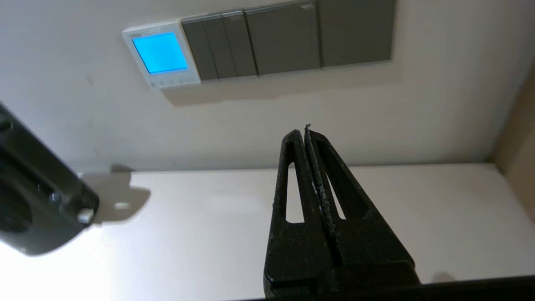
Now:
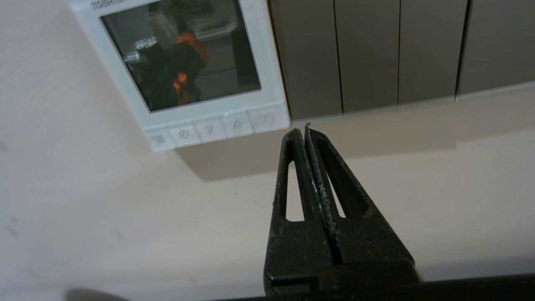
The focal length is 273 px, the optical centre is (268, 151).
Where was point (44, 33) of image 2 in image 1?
[113, 40]
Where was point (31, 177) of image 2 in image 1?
[102, 97]
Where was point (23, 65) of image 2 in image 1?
[104, 51]
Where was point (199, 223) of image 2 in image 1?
[174, 127]
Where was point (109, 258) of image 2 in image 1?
[133, 143]
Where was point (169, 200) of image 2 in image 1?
[159, 113]
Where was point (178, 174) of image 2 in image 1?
[163, 101]
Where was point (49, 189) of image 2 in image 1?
[109, 103]
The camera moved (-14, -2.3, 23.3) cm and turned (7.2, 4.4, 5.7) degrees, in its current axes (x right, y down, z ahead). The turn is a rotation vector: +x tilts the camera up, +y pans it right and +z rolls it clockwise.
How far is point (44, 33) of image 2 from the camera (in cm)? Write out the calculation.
Match in image 1: (113, 40)
Lens distortion: small
Without the rotation = (113, 40) rotated by (-7.2, -4.4, -5.7) degrees = (82, 91)
Disparity in y = 91 - 33 = 58 px
Pixels from centre = 91 - 151 = -60 px
Depth = (focal length * move down - pixels from centre * move ahead) / disparity = (273 * (-2.3) - (-60) * 23.3) / 58 = (-627.9 - (-1398)) / 58 = 770.1 / 58 = 13.3 cm
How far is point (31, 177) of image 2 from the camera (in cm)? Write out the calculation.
Match in image 1: (102, 97)
Lens distortion: small
Without the rotation = (102, 97) rotated by (-7.2, -4.4, -5.7) degrees = (71, 148)
Disparity in x = 71 - 31 = 40 px
Pixels from centre = 71 - 268 = -197 px
Depth = (focal length * move right - pixels from centre * move ahead) / disparity = (273 * (-14) - (-197) * 23.3) / 40 = (-3822 - (-4590.1)) / 40 = 768.1 / 40 = 19.2 cm
